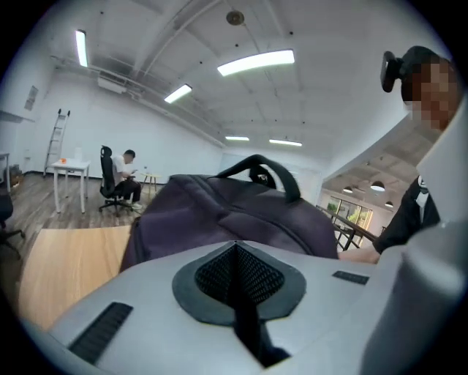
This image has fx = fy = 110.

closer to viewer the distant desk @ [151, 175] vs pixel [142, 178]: the distant desk @ [151, 175]
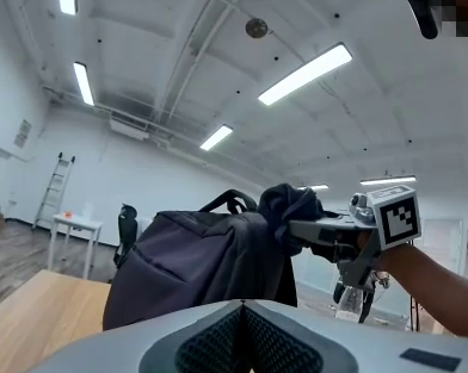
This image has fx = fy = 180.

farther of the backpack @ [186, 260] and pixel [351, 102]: pixel [351, 102]
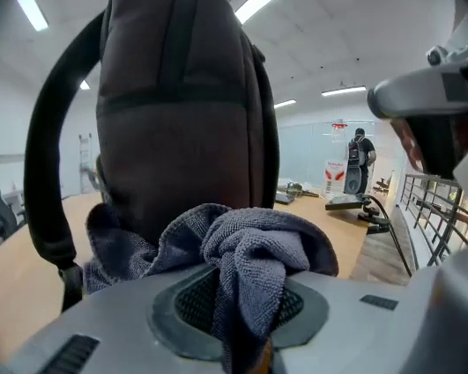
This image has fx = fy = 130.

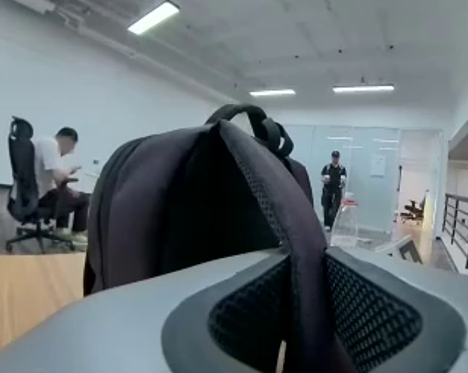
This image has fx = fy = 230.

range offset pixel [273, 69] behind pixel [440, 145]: 5.3 ft
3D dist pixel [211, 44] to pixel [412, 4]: 13.8 ft
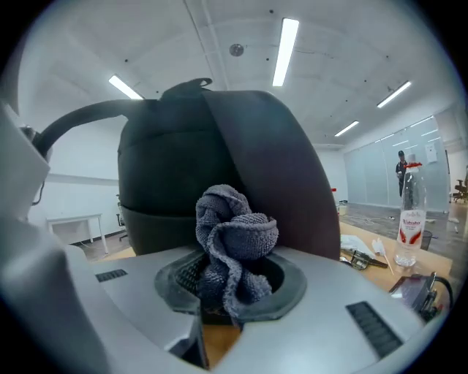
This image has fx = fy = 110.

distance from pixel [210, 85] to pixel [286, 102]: 7.8 ft
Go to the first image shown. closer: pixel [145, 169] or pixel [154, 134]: pixel [145, 169]
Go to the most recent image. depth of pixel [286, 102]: 9.2 ft
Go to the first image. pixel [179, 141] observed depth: 13.3 ft
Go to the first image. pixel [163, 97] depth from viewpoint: 8.8 ft
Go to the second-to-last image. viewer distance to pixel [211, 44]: 15.4 ft
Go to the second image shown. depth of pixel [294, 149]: 15.7 ft
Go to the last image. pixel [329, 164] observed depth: 12.7 ft
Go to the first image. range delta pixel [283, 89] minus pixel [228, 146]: -12.4 ft
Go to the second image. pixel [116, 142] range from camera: 13.4 ft
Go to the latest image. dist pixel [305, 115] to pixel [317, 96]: 3.3 ft
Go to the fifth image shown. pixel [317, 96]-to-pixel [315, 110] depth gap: 2.0 ft
